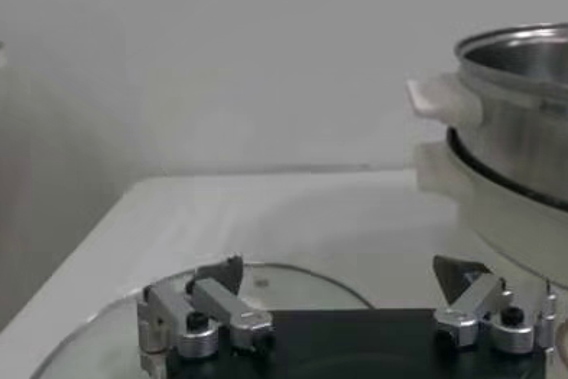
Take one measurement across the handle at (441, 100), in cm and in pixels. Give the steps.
Physical size ~ 4.8 cm
Opposite edges: (411, 100), (480, 100)
Size in the image = 480 - 411 = 69 px
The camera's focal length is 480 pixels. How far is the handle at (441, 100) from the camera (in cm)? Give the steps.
Depth = focal length * physical size / size in the image = 480 * 4.8 / 69 = 33.4 cm
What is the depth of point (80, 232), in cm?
76.7
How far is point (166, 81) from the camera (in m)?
0.669
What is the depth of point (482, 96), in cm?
31.2
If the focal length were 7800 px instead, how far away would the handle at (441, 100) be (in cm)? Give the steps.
Depth = focal length * physical size / size in the image = 7800 * 4.8 / 69 = 542.6 cm
